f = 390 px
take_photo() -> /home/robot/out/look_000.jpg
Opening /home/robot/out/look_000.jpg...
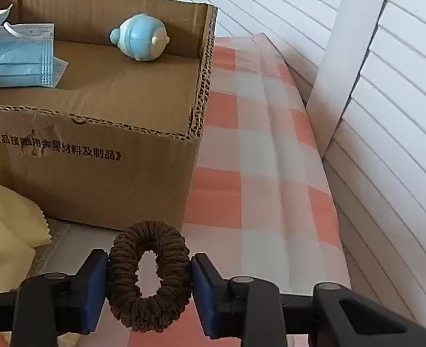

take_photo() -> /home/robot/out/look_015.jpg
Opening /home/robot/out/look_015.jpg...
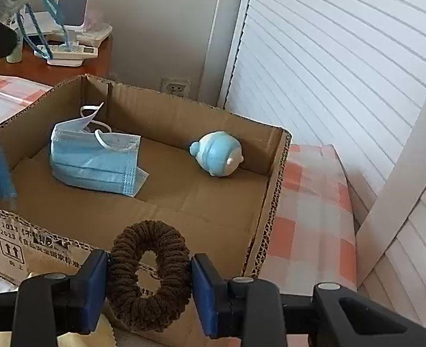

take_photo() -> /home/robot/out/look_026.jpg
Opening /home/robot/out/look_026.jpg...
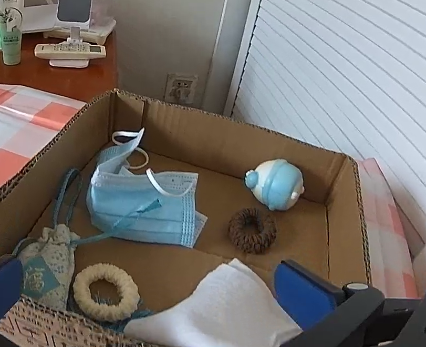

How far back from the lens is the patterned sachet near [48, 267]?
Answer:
240 mm
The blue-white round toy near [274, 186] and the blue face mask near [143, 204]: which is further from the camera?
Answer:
The blue-white round toy
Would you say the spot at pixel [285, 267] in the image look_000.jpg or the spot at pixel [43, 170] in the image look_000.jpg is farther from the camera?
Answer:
The spot at pixel [285, 267] in the image look_000.jpg
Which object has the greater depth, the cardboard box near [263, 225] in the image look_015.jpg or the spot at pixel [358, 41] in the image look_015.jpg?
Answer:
The spot at pixel [358, 41] in the image look_015.jpg
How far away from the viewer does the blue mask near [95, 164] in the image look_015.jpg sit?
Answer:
354 mm
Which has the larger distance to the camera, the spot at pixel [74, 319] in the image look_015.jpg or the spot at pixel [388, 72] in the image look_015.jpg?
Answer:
The spot at pixel [388, 72] in the image look_015.jpg
